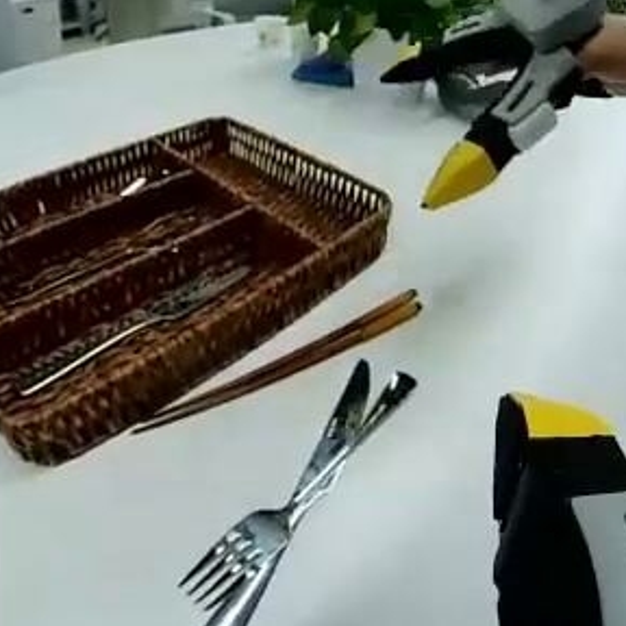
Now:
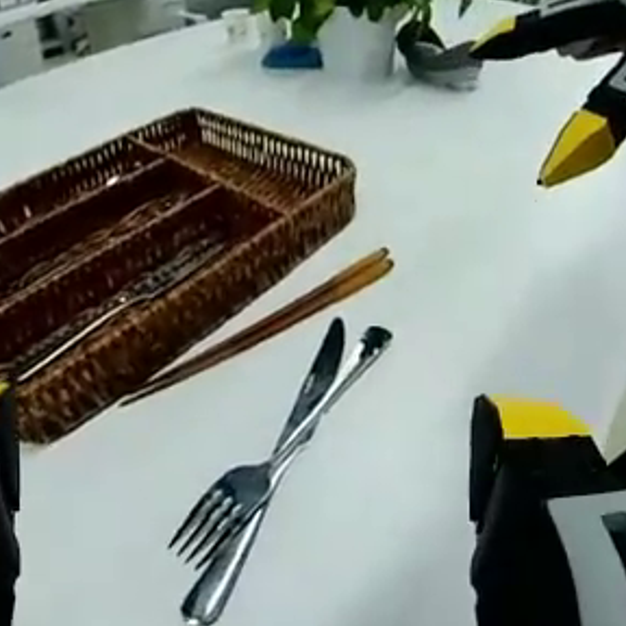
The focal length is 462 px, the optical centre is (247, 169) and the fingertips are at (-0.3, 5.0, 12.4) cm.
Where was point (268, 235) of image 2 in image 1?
[303, 269]
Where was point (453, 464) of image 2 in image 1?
[472, 519]
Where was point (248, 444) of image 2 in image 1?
[267, 487]
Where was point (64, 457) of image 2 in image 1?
[70, 483]
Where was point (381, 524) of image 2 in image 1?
[397, 576]
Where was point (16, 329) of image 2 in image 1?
[24, 339]
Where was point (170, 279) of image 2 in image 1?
[191, 300]
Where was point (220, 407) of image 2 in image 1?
[239, 445]
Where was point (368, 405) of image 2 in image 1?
[390, 455]
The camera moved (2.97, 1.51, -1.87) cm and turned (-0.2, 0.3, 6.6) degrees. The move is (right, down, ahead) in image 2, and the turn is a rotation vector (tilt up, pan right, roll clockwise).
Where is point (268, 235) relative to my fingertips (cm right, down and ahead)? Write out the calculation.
In image 1: (303, 269)
Lens distortion: small
Corrected for the turn = (303, 269) rotated by (0.2, -0.3, -6.6) degrees = (312, 260)
Disparity in x = 312 - 268 = 44 px
Pixels from centre = 312 - 247 = 65 px
Depth = (focal length × move right - pixels from centre × move ahead) / disparity = (462 × 2.97 - 65 × (-1.87)) / 44 = (1372.14 - (-121.55)) / 44 = 1493.69 / 44 = 33.9 cm
Right of the camera = (x - centre x) × depth / focal length = (268 - 247) × 33.9 / 462 = 1.5 cm
Down from the camera = (y - centre y) × depth / focal length = (235 - 169) × 33.9 / 462 = 4.8 cm
Offset = (right, down, depth) - fingertips = (1.5, 4.8, 33.9) - (-0.3, 5.0, 12.4) = (1.8, -0.2, 21.5) cm
Between the fingers? no
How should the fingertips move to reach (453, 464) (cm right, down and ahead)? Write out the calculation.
In image 1: (472, 519)
Lens distortion: too large to triangulate
Estimated depth ≈ 20.1 cm
Right of the camera ≈ 11.5 cm
Down from the camera ≈ 16.5 cm
Offset = (right, down, depth) - fingertips = (11.5, 16.5, 20.1) - (-0.3, 5.0, 12.4) = (11.8, 11.5, 7.7) cm
Between the fingers? no
